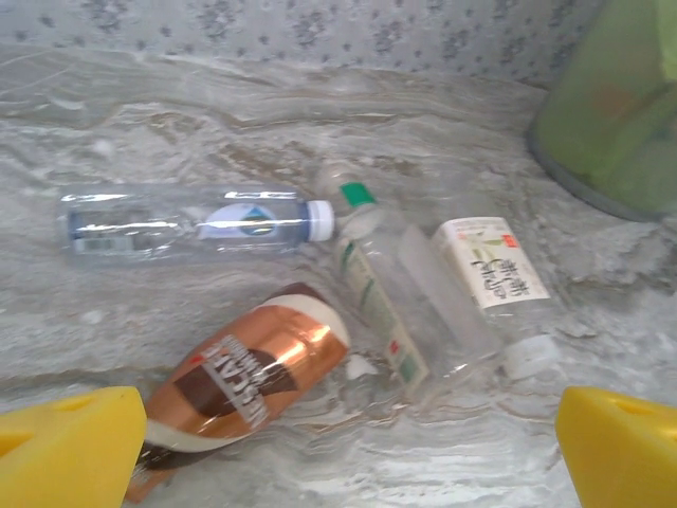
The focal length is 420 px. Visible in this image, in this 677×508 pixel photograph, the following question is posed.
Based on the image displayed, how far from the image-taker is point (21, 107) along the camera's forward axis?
0.366 m

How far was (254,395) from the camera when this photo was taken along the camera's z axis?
0.687 feet

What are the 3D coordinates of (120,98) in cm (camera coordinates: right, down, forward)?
(-22.1, -15.4, 40.6)

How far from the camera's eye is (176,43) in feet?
1.613

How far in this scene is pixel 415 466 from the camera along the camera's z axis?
258 mm

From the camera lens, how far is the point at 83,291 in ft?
0.900

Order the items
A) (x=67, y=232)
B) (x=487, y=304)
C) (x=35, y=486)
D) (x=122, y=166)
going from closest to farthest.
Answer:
1. (x=35, y=486)
2. (x=67, y=232)
3. (x=487, y=304)
4. (x=122, y=166)

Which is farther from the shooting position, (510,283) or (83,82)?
(83,82)

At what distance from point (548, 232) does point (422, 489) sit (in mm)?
307

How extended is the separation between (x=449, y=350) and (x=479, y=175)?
11.66 inches

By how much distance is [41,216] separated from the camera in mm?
303

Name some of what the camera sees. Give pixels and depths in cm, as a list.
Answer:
- copper-labelled bottle [254, 365]: 21.2 cm

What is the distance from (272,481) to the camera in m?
0.233

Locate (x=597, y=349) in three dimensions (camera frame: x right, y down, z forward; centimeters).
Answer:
(21.8, 8.2, 35.4)

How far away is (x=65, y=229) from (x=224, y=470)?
0.173 metres

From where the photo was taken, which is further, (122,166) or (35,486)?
(122,166)

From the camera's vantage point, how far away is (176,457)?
0.198 m

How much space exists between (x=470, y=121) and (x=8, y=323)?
1.733 ft
